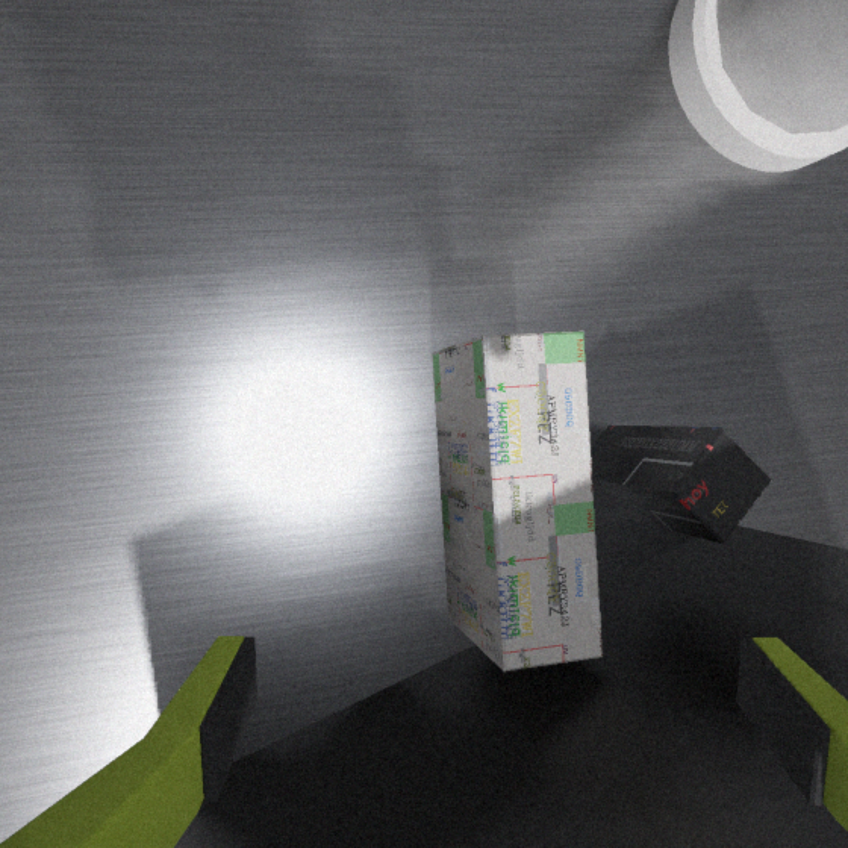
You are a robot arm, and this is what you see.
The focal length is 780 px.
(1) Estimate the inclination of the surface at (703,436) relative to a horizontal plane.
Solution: 89 degrees.
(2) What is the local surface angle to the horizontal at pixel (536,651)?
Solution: 0 degrees.
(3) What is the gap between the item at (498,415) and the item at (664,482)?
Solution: 0.019 m.
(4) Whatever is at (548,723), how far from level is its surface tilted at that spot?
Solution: 90 degrees.
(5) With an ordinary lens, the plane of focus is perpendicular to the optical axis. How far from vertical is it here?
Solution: 77 degrees.
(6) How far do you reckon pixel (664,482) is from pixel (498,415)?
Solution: 0.055 m.
